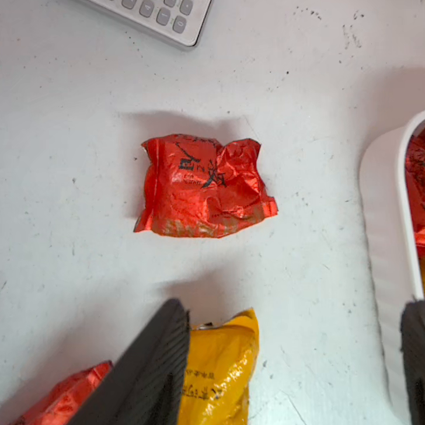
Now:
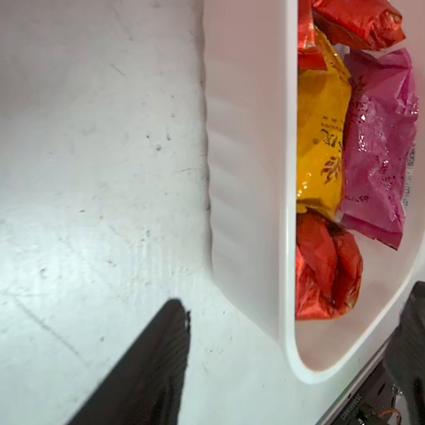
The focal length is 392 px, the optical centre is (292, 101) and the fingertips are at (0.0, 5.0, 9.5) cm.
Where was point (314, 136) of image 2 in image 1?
out of view
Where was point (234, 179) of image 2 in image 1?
[395, 332]
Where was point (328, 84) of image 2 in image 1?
out of view
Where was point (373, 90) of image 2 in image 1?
out of view
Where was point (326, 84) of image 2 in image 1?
out of view
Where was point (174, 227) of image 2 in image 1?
[363, 365]
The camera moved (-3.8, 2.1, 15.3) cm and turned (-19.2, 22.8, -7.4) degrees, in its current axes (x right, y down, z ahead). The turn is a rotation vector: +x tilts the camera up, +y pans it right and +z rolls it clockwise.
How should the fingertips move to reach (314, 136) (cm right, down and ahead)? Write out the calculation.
Match in image 1: out of view, so can't triangulate
Depth ≈ 19.0 cm
Right of the camera = (x - centre x) × depth / focal length = (314 - 292) × 19.0 / 392 = 1.1 cm
Down from the camera = (y - centre y) × depth / focal length = (136 - 101) × 19.0 / 392 = 1.7 cm
From the fingertips = (right, down, depth) - fingertips = (1.1, 1.7, 19.0) - (0.0, 5.0, 9.5) = (1.1, -3.3, 9.5) cm
Between the fingers? no
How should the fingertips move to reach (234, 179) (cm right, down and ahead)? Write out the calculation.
Match in image 1: (395, 332)
Lens distortion: small, but non-square pixels can throw off triangulation
Depth ≈ 17.2 cm
Right of the camera ≈ -2.5 cm
Down from the camera ≈ 3.2 cm
From the fingertips = (right, down, depth) - fingertips = (-2.5, 3.2, 17.2) - (0.0, 5.0, 9.5) = (-2.5, -1.8, 7.7) cm
Between the fingers? no
